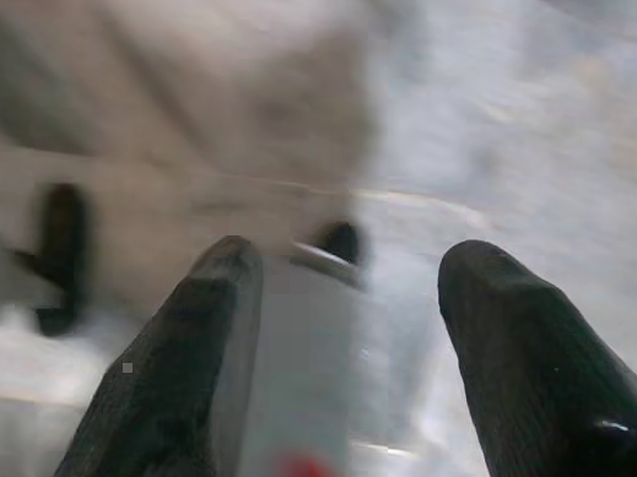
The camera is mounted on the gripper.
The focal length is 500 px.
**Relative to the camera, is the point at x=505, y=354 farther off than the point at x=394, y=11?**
no

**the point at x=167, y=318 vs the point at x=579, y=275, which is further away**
the point at x=579, y=275

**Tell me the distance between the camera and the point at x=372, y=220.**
61 cm

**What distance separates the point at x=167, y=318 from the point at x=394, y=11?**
60 cm

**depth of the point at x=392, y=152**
61 cm

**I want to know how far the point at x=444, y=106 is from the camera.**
60 cm

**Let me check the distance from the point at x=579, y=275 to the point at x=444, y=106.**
26 cm

